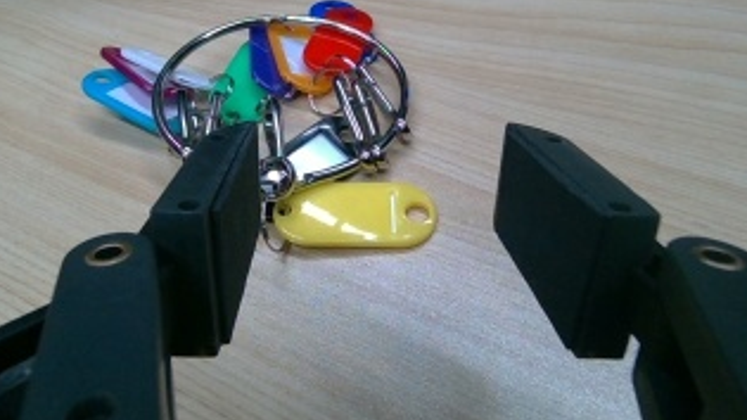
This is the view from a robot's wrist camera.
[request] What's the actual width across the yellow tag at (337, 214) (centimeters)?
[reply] 1.9
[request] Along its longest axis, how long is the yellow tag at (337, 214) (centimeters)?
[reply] 4.7
